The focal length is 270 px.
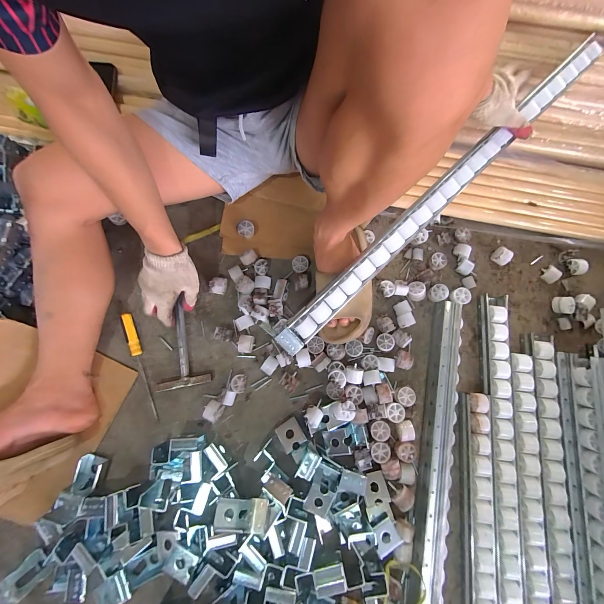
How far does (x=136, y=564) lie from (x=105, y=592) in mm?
48

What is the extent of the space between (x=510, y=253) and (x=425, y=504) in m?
0.518

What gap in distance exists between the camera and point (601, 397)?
18.94 inches

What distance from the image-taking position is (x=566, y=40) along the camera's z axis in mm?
560

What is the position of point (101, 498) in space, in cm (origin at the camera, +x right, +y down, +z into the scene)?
(-35.0, 34.3, 49.9)

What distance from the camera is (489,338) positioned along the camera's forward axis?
54.2cm

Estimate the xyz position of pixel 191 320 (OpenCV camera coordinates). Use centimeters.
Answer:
(-23.2, 3.7, 58.5)

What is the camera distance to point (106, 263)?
52.8 centimetres

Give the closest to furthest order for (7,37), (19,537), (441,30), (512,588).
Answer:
(441,30), (7,37), (512,588), (19,537)

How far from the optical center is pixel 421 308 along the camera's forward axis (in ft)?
1.944

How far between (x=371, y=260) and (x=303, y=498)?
0.436 metres

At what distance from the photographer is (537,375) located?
1.710 ft

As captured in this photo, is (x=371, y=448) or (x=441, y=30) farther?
(x=371, y=448)

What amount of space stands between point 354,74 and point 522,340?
0.611 metres

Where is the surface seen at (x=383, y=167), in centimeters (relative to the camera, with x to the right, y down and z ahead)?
(7.8, -12.9, 25.6)

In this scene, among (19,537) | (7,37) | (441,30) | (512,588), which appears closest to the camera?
(441,30)

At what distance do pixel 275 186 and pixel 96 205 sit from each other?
333mm

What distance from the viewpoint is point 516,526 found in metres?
0.476

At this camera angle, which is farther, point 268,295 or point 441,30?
point 268,295

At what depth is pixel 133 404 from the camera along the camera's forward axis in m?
0.558

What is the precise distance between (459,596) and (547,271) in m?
0.651

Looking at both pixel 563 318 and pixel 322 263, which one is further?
pixel 563 318

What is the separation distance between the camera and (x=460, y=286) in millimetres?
572
